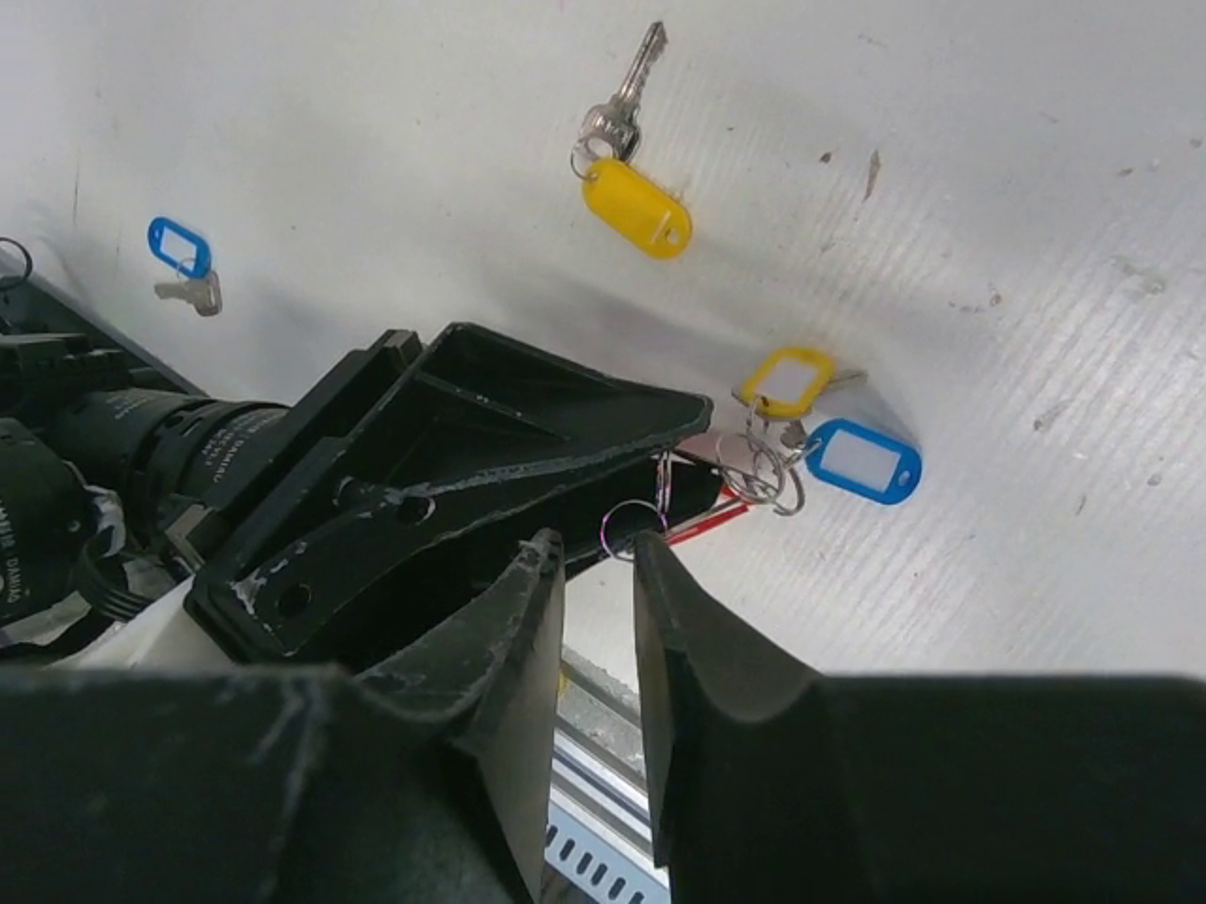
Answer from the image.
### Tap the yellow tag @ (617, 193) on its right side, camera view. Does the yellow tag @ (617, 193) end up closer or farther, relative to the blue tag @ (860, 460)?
farther

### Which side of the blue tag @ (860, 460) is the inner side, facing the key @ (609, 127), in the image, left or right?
left

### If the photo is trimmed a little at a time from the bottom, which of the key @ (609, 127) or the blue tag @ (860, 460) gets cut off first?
the blue tag

